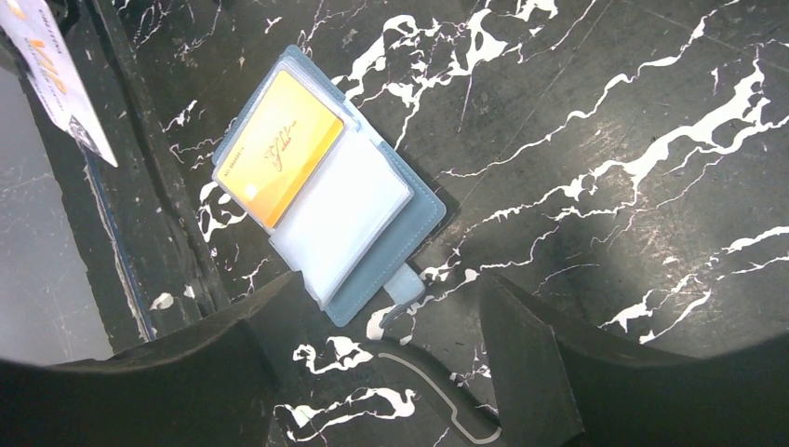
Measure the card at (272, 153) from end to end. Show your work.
Physical span ~ 8.6 cm
Opposite edges: (239, 201), (314, 95)
Span in pixels = sqrt((314 - 239)**2 + (201 - 95)**2) = 130 px
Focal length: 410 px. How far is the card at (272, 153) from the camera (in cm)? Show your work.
Depth = focal length * physical span / span in pixels = 410 * 8.6 / 130 = 27.1 cm
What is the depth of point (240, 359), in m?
0.089
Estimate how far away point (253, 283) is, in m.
0.289
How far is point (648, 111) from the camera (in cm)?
18.5
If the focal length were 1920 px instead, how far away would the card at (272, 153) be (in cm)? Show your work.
Depth = focal length * physical span / span in pixels = 1920 * 8.6 / 130 = 127.0 cm
